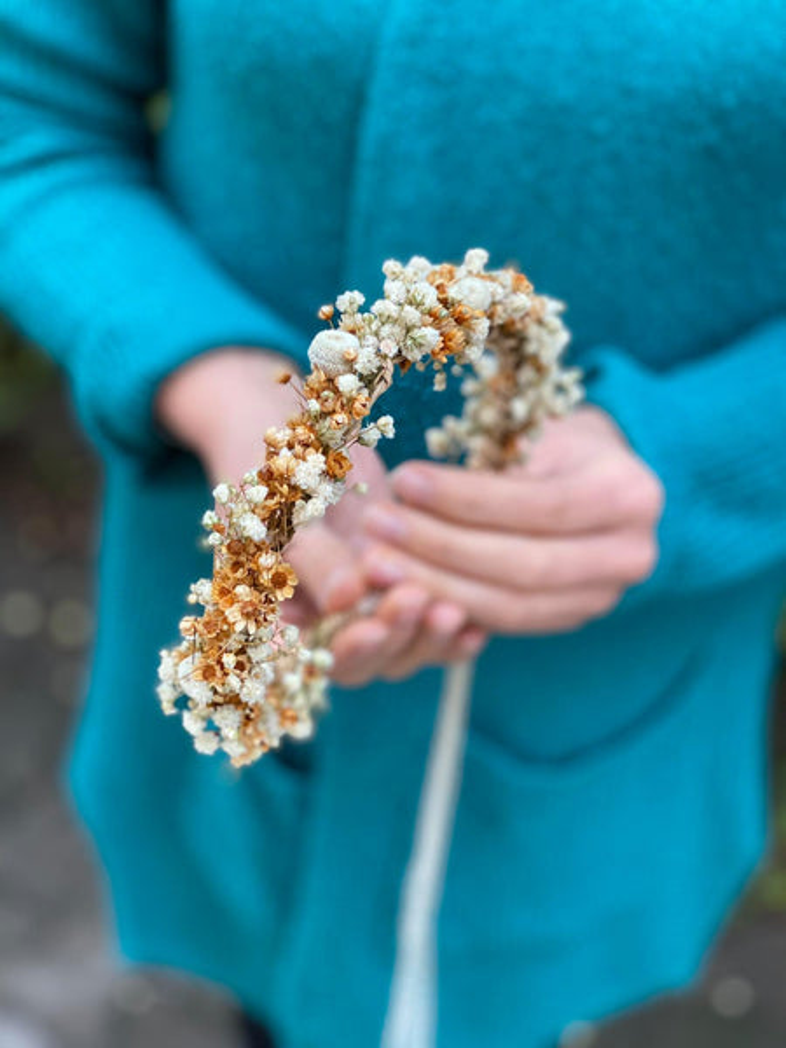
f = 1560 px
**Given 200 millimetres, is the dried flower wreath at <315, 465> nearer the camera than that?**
No

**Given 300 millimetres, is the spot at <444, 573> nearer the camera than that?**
No

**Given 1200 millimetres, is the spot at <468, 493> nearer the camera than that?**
Yes

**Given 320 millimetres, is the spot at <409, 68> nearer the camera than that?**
No

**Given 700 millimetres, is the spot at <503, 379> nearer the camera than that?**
Yes

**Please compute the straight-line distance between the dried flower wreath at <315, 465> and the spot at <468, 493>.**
176 millimetres

